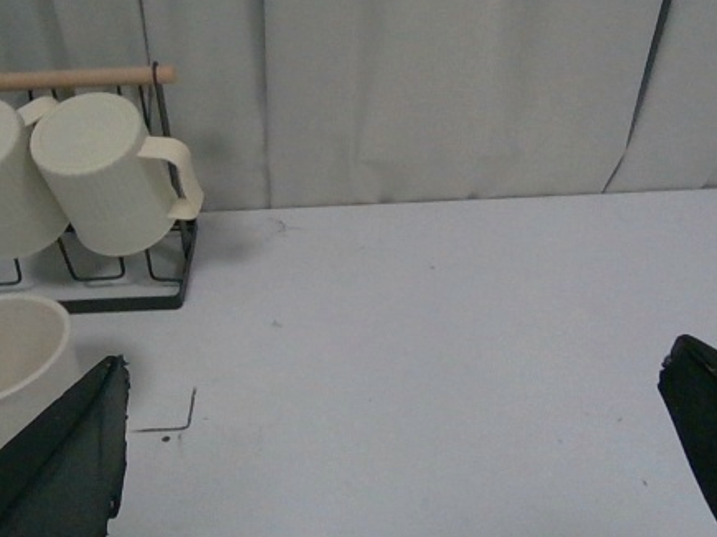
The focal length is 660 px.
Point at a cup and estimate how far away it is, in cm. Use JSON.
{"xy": [96, 155], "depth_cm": 41.9}
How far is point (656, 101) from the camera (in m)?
0.587
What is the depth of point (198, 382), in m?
0.452
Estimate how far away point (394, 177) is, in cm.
63.4
